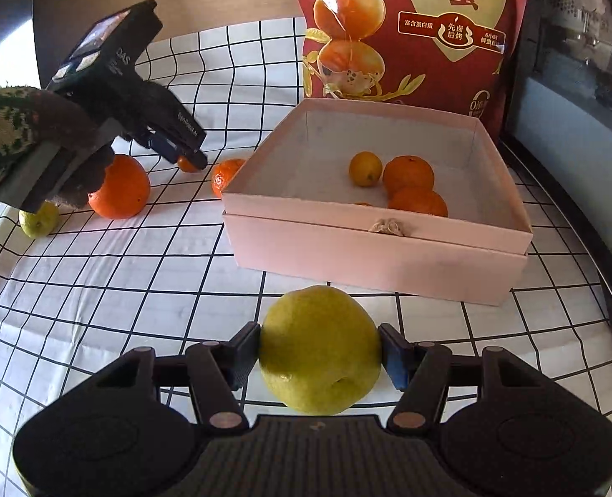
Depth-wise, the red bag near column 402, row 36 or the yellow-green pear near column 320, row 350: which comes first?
The yellow-green pear.
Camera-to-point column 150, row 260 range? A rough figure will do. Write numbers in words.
Twenty-five centimetres.
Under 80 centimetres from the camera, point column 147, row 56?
Yes.
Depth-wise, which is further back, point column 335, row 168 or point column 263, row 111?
Point column 263, row 111.
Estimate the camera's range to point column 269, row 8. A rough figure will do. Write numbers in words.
Thirty-four centimetres.
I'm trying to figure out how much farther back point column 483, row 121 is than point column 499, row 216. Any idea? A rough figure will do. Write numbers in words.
Nine centimetres.
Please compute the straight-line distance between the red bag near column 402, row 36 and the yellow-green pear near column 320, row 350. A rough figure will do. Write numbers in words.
Thirty-one centimetres.
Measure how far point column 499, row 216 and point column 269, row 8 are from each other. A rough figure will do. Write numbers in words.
Thirty-nine centimetres.
